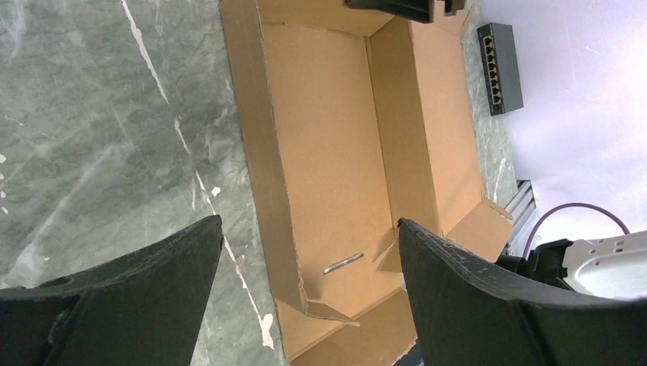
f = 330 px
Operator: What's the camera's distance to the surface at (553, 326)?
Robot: approximately 5.0 centimeters
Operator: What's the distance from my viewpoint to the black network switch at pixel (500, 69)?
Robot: approximately 58.0 centimeters
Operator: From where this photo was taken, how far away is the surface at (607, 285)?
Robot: approximately 38.4 centimeters
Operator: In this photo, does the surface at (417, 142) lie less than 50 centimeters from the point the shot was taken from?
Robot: yes
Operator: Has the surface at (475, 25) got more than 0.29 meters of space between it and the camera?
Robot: yes
